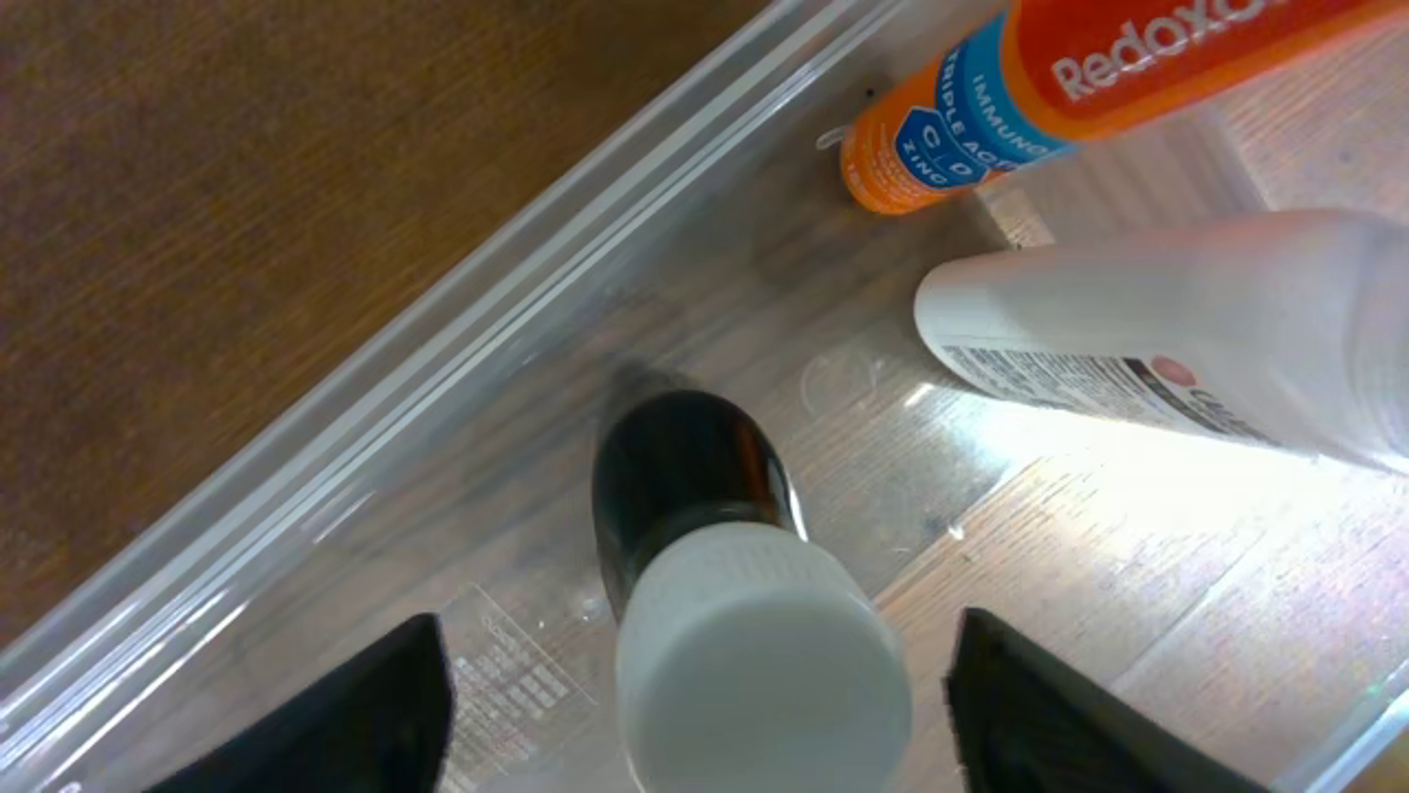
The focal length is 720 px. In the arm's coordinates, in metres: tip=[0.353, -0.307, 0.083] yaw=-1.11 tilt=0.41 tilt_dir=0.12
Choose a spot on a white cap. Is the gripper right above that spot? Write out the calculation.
White cap: pixel (738, 628)
Going straight down, the gripper lands at: (700, 651)
Error right in the image ≈ 0.001 m
Error up in the image ≈ 0.012 m
Image right, in the arm's axes = (cos(yaw), sin(yaw)) = (cos(-1.11), sin(-1.11)) = (0.445, -0.896)
Image up, in the arm's axes = (-sin(yaw), cos(yaw)) = (0.896, 0.445)
Move = error right · image right + error up · image up = 0.001 · (0.445, -0.896) + 0.012 · (0.896, 0.445) = (0.011, 0.004) m
Goal = tip + move = (0.353, -0.307) + (0.011, 0.004) = (0.364, -0.303) m
Length of the move = √(0.011² + 0.004²) = 0.012 m
Lined up (within 0.02 m)? 0.012 < 0.02, so yes
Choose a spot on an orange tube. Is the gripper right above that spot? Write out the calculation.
Orange tube: pixel (1035, 91)
Going straight down, the gripper lands at: (700, 651)
Error right in the image ≈ 0.054 m
Error up in the image ≈ 0.082 m
Image right, in the arm's axes = (cos(yaw), sin(yaw)) = (cos(-1.11), sin(-1.11)) = (0.445, -0.896)
Image up, in the arm's axes = (-sin(yaw), cos(yaw)) = (0.896, 0.445)
Move = error right · image right + error up · image up = 0.054 · (0.445, -0.896) + 0.082 · (0.896, 0.445) = (0.098, -0.012) m
Goal = tip + move = (0.353, -0.307) + (0.098, -0.012) = (0.451, -0.319) m
Length of the move = √(0.098² + (-0.012)²) = 0.099 m
Lined up (within 0.02 m)? 0.099 ≥ 0.02, so no
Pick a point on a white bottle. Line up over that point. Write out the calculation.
White bottle: pixel (1189, 331)
Going straight down, the gripper lands at: (700, 651)
Error right in the image ≈ 0.073 m
Error up in the image ≈ 0.044 m
Image right, in the arm's axes = (cos(yaw), sin(yaw)) = (cos(-1.11), sin(-1.11)) = (0.445, -0.896)
Image up, in the arm's axes = (-sin(yaw), cos(yaw)) = (0.896, 0.445)
Move = error right · image right + error up · image up = 0.073 · (0.445, -0.896) + 0.044 · (0.896, 0.445) = (0.072, -0.046) m
Goal = tip + move = (0.353, -0.307) + (0.072, -0.046) = (0.425, -0.353) m
Length of the move = √(0.072² + (-0.046)²) = 0.085 m
Lined up before moving (within 0.02 m)? 0.085 ≥ 0.02, so no
